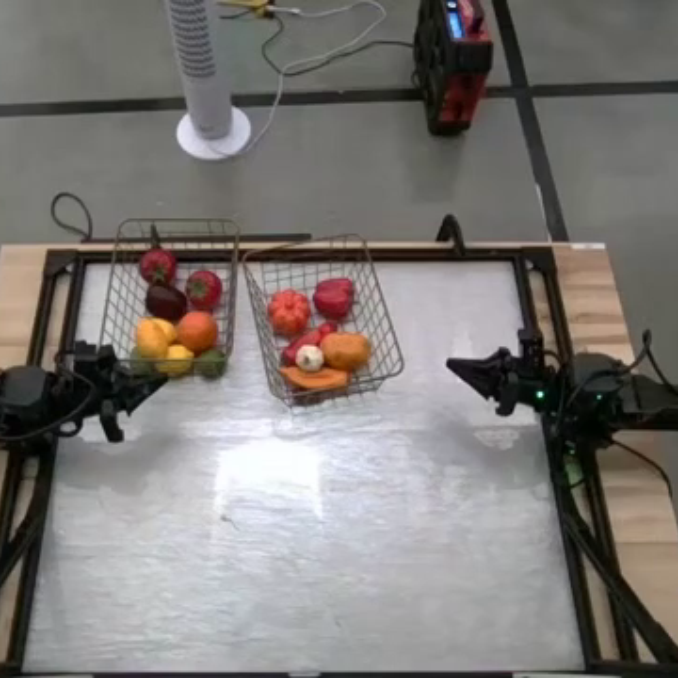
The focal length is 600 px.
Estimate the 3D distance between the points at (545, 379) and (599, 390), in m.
0.092
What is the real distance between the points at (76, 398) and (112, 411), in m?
0.086
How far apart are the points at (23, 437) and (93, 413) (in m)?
0.134
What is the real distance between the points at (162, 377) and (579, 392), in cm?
58.6
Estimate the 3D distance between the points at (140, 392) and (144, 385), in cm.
1.4
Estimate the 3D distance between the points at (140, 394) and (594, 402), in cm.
63.9
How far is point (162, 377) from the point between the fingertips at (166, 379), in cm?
0.9
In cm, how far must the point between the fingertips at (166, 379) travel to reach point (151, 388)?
2.7
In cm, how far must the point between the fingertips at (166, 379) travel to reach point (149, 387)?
2.9
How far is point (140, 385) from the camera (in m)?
0.884
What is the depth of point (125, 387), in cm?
86.8
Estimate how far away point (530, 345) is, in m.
0.831
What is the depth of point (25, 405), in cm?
78.5
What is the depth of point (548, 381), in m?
0.852
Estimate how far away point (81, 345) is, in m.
0.858
